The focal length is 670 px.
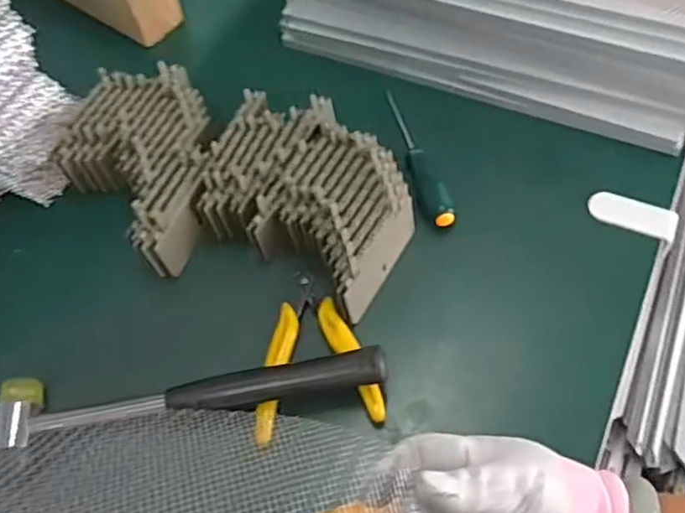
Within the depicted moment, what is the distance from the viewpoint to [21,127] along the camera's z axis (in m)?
0.486

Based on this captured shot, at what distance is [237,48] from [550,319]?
1.233 ft

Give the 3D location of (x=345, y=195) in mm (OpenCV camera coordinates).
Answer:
(2, -40, 447)

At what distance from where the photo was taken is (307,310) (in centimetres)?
45.3

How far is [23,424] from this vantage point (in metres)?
0.421

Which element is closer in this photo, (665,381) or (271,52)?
(665,381)

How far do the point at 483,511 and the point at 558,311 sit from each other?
0.307 m

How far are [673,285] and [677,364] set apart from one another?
0.249 ft

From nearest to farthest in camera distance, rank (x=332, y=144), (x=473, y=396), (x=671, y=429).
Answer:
(x=332, y=144) → (x=671, y=429) → (x=473, y=396)

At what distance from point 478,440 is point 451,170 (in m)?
0.311

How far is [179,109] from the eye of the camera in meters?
0.499

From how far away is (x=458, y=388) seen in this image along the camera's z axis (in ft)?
1.966

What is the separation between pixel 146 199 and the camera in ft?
1.496

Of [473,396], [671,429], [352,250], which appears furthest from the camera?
[473,396]

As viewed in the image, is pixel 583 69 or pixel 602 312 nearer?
pixel 583 69

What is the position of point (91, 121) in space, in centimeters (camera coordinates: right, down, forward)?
(-17.9, -9.7, 49.3)

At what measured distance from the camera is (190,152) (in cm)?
47.4

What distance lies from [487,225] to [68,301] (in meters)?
0.359

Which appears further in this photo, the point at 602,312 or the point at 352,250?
the point at 602,312

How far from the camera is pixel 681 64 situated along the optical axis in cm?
44.9

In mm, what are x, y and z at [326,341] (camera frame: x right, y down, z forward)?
(-10, 56, 439)

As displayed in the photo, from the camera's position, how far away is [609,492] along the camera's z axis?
33.2 cm

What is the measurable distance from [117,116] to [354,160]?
176mm
